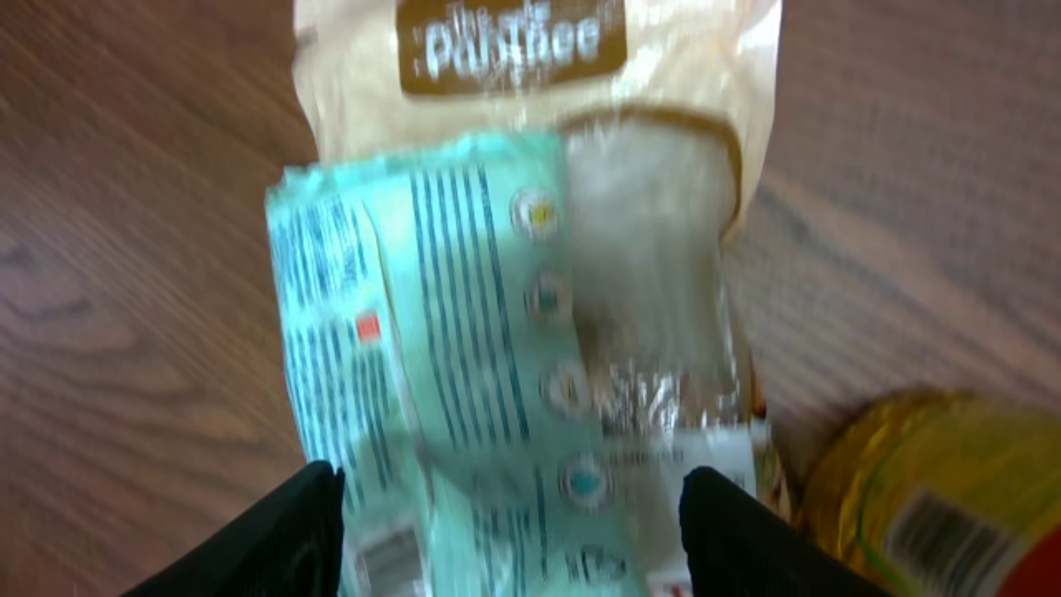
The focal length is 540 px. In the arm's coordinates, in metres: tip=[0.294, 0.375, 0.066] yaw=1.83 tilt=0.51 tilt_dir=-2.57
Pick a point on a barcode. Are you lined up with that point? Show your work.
Barcode: pixel (952, 549)
Going straight down, the gripper lands at: (566, 421)
Offset right in the image: about 0.074 m
Offset up in the image: about -0.009 m
Image right, in the arm's axes = (cos(yaw), sin(yaw)) = (cos(1.83), sin(1.83)) = (-0.256, 0.967)
Image up, in the arm's axes = (-sin(yaw), cos(yaw)) = (-0.967, -0.256)
Move = offset right * image right + offset up * image up = 0.074 * (-0.256, 0.967) + (-0.009) * (-0.967, -0.256) = (-0.010, 0.074) m
Goal = tip + move = (0.294, 0.375) + (-0.010, 0.074) = (0.284, 0.449) m
Distance to move = sqrt((-0.010)^2 + 0.074^2) = 0.075 m
Lined up (within 0.02 m)? 0.075 >= 0.02, so no
